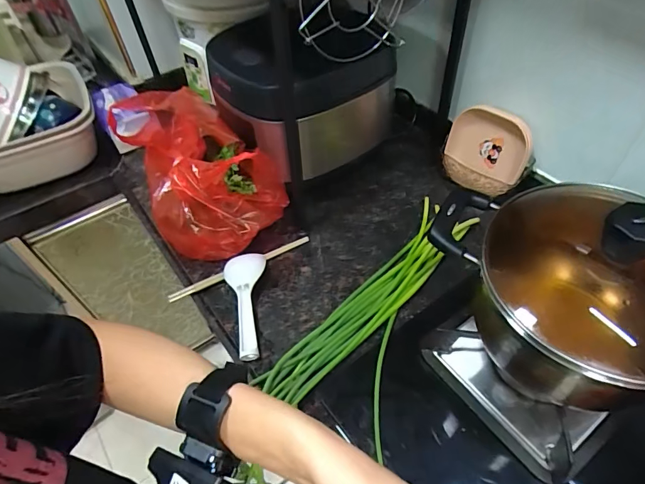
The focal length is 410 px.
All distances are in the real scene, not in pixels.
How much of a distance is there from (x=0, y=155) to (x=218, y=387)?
27.45 inches

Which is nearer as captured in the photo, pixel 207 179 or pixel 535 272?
pixel 535 272

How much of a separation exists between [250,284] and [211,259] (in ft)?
0.33

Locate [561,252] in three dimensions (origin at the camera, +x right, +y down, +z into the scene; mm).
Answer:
(293, 13, 486)

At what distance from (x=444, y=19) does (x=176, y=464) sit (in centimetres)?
78.7

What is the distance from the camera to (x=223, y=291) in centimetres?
61.8

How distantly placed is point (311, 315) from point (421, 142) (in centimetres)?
42.7

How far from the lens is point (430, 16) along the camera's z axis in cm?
71.6

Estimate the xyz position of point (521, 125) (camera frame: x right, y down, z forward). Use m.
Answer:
(0.309, -0.179, 0.631)

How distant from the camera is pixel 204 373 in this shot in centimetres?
29.0

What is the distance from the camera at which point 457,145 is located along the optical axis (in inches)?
28.87

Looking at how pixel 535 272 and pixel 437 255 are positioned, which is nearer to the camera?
pixel 535 272

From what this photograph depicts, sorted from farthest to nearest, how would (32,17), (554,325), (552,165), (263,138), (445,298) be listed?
(32,17), (552,165), (263,138), (445,298), (554,325)

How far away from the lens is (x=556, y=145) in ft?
2.44

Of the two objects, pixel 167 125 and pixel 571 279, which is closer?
pixel 571 279

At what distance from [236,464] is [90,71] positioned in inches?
39.84

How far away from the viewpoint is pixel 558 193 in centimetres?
43.9

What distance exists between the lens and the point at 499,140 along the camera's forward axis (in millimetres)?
679

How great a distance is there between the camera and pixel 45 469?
0.753 feet

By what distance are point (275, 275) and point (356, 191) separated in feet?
0.72

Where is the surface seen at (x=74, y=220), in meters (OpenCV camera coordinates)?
(-0.491, -0.040, 0.846)

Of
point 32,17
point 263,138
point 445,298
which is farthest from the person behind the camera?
point 32,17

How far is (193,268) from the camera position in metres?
0.67
